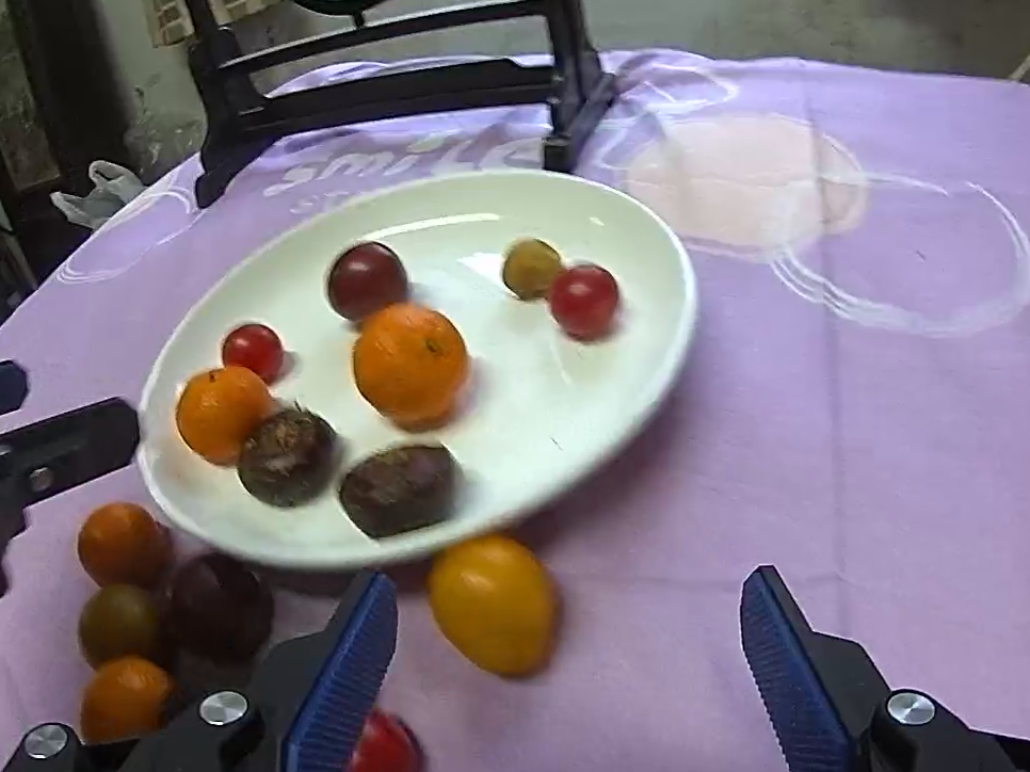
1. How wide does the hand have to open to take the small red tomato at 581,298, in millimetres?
29 mm
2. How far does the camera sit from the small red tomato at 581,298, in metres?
0.269 m
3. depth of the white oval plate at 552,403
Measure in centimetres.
26.1 cm
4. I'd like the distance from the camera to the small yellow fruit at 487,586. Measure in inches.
7.0 in
